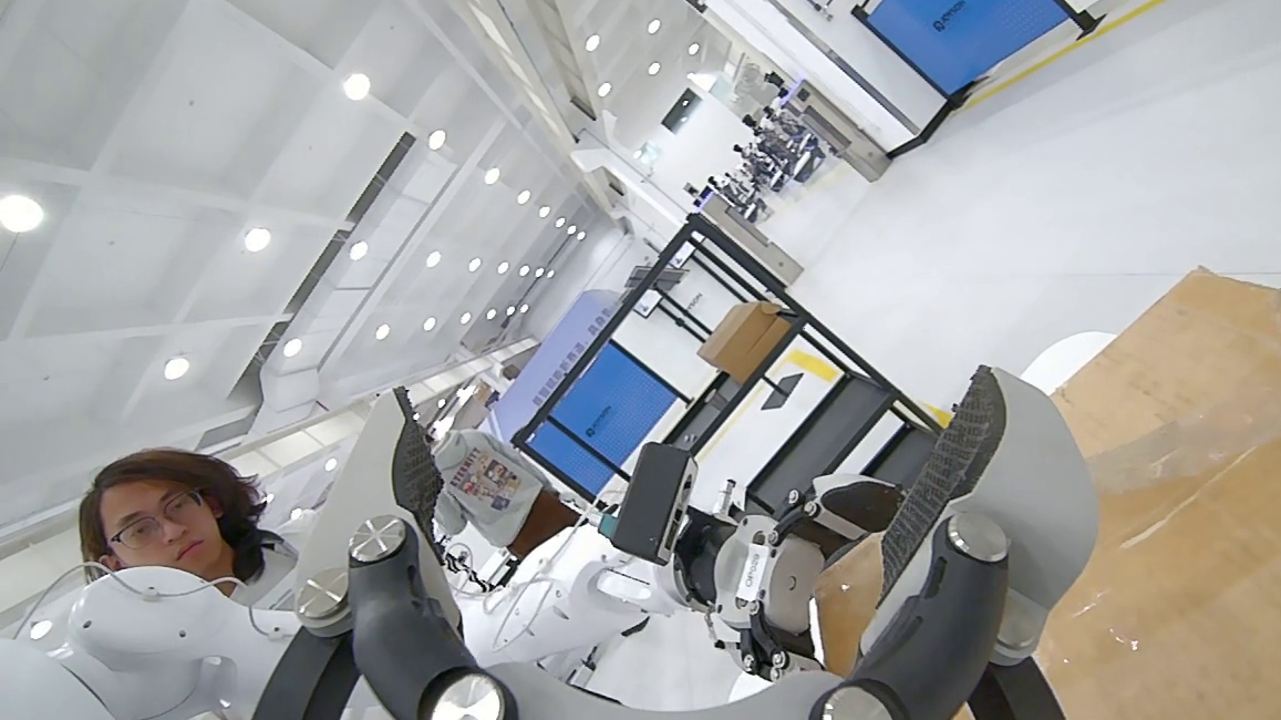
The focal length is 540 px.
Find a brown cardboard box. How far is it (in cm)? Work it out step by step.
Location: (750, 327)
Opposite edges: (719, 369), (772, 303)
Span in pixels = sqrt((772 - 719)^2 + (369 - 303)^2) = 85 px
Real span: about 22.6 cm
Depth = focal length * real span / span in pixels = 540 * 22.6 / 85 = 143.6 cm
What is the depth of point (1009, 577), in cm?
7.6
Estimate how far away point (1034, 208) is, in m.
2.01
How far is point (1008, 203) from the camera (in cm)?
221.6
